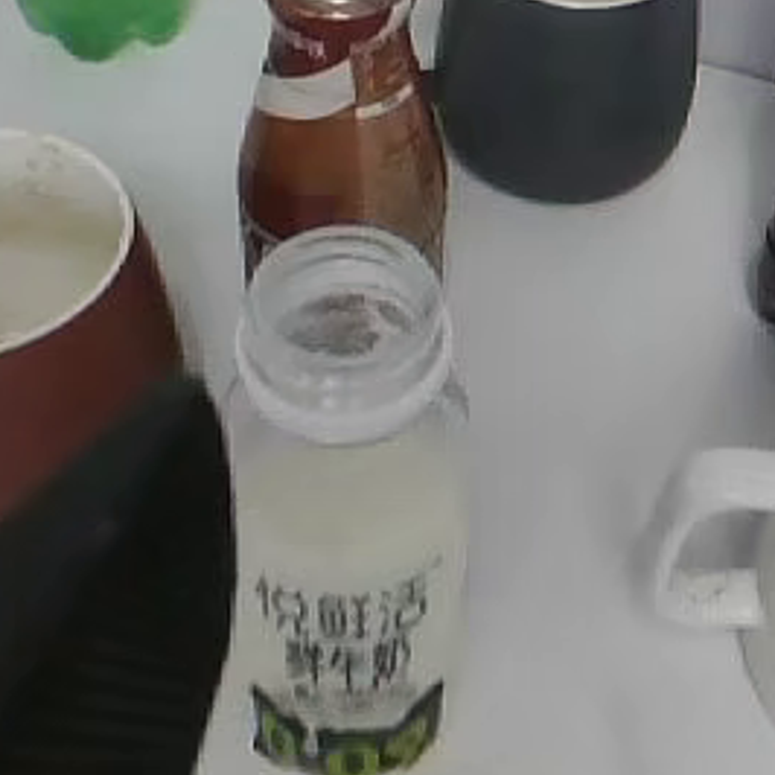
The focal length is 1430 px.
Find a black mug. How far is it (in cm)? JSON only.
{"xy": [566, 74], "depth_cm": 43.4}
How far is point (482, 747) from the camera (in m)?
0.34
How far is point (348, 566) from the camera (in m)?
0.27
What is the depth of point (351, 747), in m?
0.31
